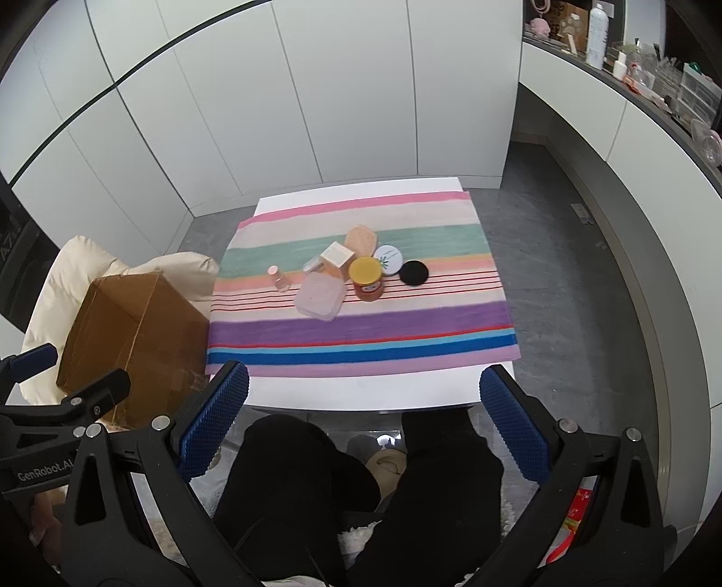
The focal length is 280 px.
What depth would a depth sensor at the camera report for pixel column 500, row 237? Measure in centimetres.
110.2

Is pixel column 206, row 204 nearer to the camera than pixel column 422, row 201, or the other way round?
pixel column 422, row 201

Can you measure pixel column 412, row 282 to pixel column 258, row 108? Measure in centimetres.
102.8

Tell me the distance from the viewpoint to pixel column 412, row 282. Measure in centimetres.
50.7

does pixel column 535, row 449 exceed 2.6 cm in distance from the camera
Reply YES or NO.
YES

